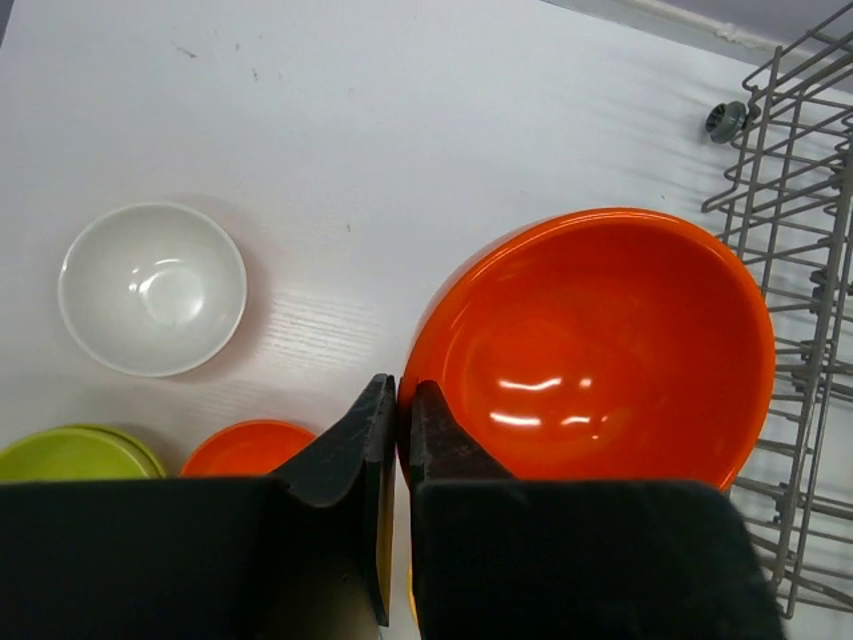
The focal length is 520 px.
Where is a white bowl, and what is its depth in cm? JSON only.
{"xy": [152, 279], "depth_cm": 37.9}
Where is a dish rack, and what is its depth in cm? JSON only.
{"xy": [783, 206], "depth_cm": 44.8}
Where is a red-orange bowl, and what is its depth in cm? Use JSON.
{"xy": [600, 350], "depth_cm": 17.5}
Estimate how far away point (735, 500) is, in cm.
43.0
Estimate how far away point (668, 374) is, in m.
0.17
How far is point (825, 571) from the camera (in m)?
0.44
